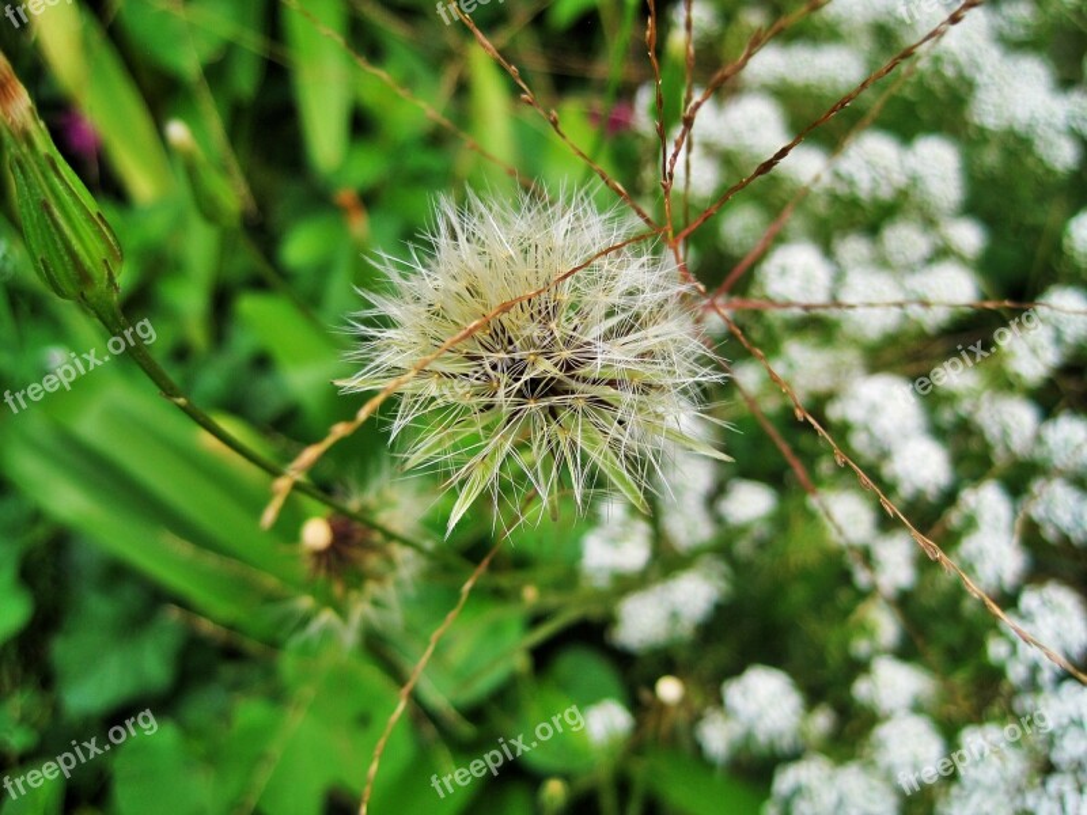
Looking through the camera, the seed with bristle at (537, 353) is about 12 cm away.
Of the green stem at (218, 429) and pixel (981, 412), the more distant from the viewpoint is pixel (981, 412).
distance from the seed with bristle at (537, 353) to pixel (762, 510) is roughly 7 cm
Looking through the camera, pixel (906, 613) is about 18 cm away.
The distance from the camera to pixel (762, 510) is 18 cm.
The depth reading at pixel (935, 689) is 17 cm.
